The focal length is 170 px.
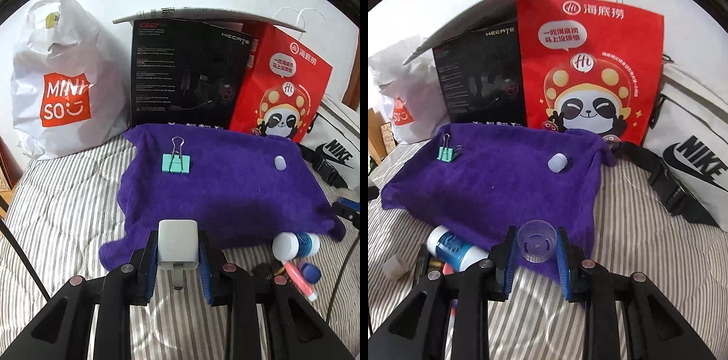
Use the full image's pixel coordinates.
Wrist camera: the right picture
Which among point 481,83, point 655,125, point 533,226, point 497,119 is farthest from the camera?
point 497,119

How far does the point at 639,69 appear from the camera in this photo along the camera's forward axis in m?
0.196

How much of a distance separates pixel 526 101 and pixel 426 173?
23.5 centimetres

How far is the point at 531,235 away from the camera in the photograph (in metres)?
0.119

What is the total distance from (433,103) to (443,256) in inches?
14.30

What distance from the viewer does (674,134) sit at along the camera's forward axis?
217 millimetres

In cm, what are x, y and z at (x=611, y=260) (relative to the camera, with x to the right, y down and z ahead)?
(7.3, 8.9, 16.9)

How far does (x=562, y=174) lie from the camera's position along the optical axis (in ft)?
0.837

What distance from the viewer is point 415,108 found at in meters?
0.280

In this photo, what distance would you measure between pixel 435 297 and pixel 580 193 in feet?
0.674

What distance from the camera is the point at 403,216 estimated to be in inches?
8.06

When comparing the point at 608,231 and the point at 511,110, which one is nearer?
the point at 608,231

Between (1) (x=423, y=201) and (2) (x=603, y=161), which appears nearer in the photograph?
(1) (x=423, y=201)

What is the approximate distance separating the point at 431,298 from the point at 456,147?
1.098 ft

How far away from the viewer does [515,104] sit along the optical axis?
0.311 metres

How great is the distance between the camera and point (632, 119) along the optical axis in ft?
0.855

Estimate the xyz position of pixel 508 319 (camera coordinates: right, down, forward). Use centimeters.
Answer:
(-3.6, 13.8, 12.3)
